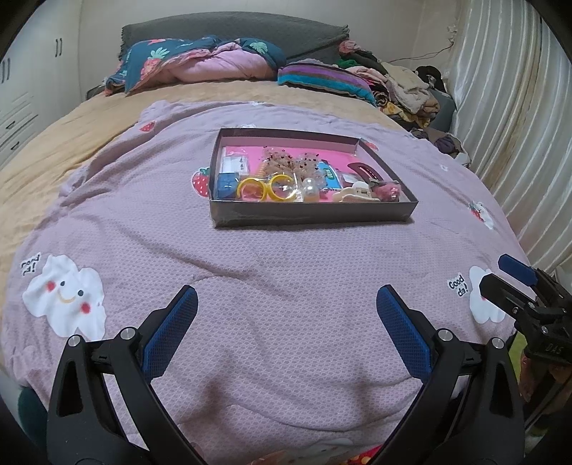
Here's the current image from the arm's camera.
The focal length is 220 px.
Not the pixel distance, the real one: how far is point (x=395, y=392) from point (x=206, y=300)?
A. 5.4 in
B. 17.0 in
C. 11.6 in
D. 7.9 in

D

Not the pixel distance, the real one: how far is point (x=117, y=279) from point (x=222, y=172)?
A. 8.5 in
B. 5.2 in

A

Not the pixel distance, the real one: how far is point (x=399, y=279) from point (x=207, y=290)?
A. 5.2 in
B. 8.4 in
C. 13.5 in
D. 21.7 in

B

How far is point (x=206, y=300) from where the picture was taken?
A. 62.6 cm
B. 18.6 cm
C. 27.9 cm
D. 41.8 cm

B

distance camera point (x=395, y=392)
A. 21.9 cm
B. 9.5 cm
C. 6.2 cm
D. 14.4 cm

D

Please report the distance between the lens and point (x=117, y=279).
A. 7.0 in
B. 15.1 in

A

